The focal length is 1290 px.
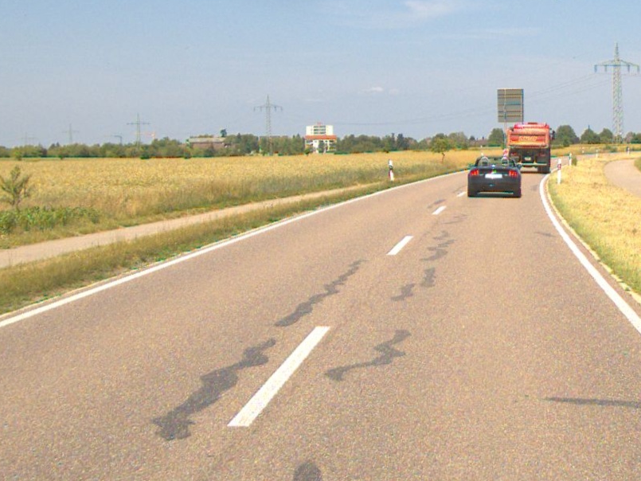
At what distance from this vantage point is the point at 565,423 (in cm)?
734

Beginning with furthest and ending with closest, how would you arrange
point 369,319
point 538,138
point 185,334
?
point 538,138, point 369,319, point 185,334

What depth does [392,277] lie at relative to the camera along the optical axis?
51.5 ft

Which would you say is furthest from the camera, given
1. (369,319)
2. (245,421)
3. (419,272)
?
(419,272)

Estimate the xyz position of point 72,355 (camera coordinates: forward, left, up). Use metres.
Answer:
(10.04, 1.83, -0.81)

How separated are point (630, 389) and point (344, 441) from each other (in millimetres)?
2371

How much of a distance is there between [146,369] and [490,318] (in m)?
3.75

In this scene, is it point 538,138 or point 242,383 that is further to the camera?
point 538,138

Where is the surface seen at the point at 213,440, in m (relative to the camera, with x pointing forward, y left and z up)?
(7.06, 0.56, -1.01)

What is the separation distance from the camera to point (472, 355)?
32.2ft

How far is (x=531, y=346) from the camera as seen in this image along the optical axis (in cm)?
1025

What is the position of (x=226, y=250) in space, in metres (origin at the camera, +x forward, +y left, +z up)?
(19.65, 1.38, -0.14)

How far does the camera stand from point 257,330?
11.3 metres

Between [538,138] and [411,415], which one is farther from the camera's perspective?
[538,138]

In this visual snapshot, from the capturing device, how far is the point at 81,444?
23.1ft

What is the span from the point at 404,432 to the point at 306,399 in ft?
3.40

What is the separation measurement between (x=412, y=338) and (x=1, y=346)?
10.6 feet

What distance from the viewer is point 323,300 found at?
13.3 metres

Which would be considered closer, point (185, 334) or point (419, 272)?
point (185, 334)

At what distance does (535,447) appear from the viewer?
6710 mm

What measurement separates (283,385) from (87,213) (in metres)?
31.4

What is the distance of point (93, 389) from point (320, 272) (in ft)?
26.0

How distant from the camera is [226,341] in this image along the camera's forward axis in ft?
35.2
